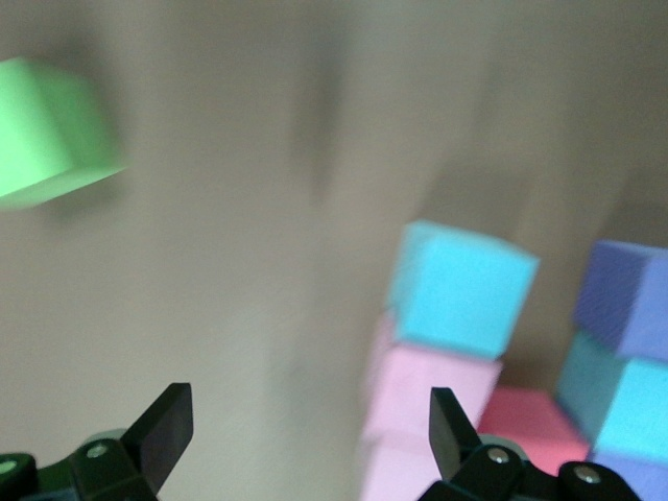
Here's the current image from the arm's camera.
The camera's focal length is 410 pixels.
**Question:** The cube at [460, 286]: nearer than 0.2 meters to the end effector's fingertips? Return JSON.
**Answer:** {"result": true}

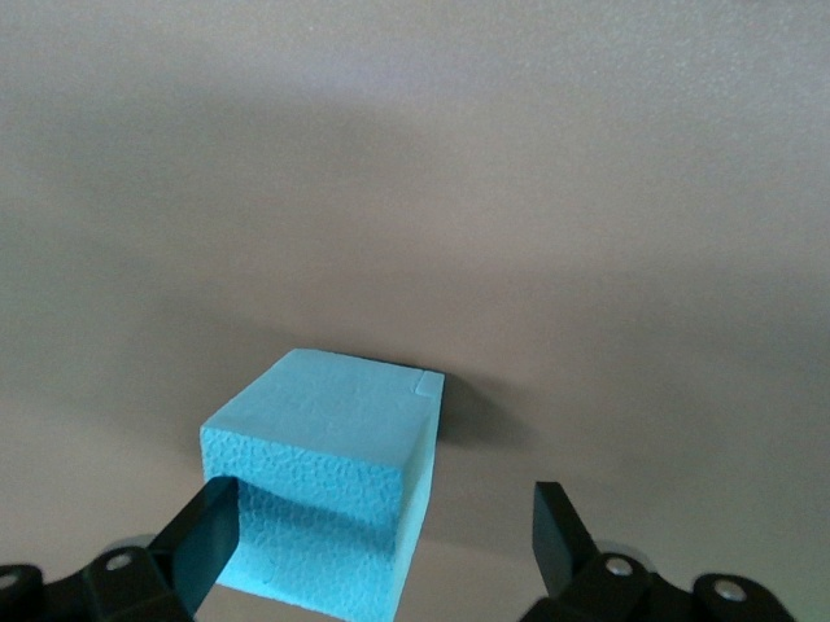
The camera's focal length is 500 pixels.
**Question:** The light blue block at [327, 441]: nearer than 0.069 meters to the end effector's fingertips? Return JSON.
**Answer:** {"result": true}

